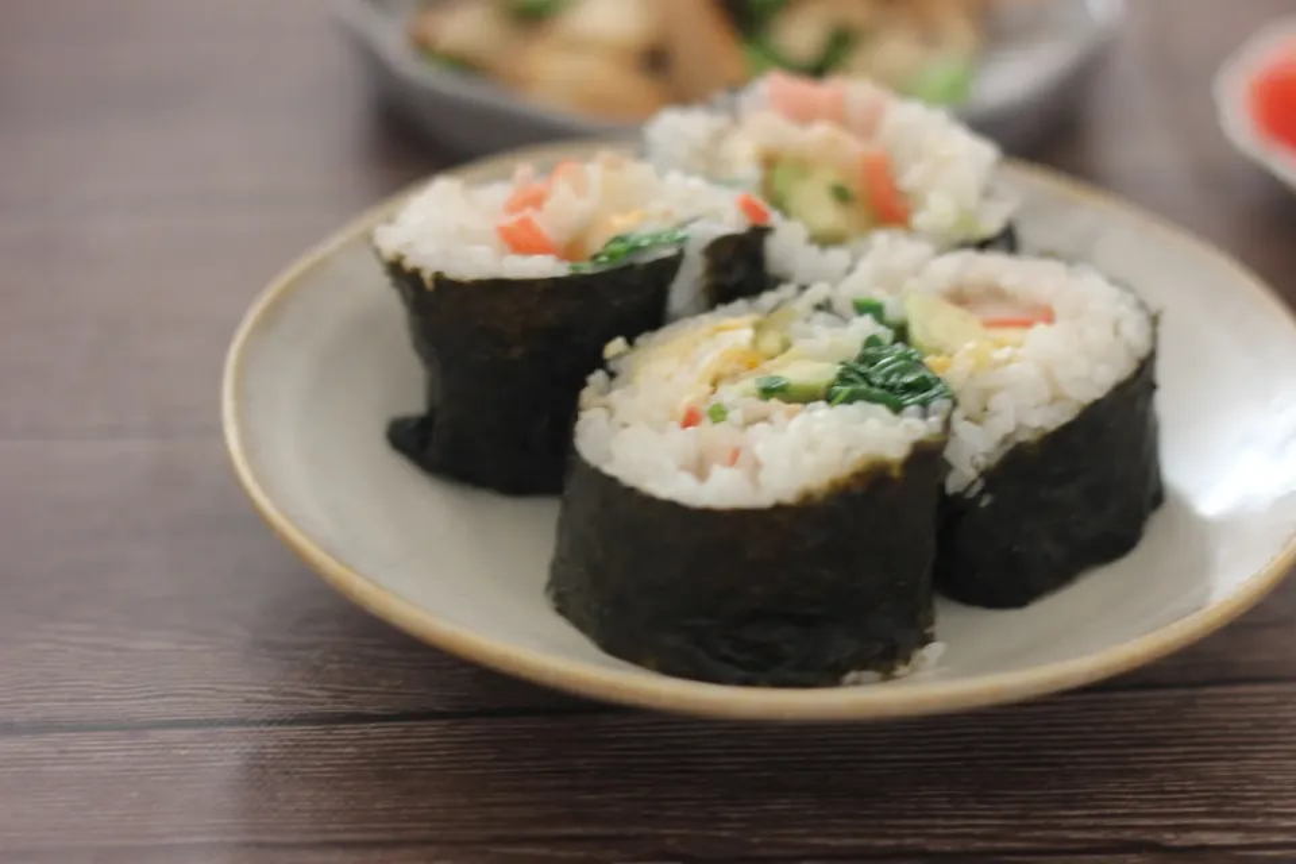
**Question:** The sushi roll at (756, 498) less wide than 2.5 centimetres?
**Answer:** No

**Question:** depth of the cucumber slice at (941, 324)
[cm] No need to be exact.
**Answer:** It's roughly 29 centimetres from the lens.

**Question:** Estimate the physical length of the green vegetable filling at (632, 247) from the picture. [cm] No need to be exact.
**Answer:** Somewhere around 2 centimetres.

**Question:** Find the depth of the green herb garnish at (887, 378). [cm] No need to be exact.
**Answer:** 27 centimetres.

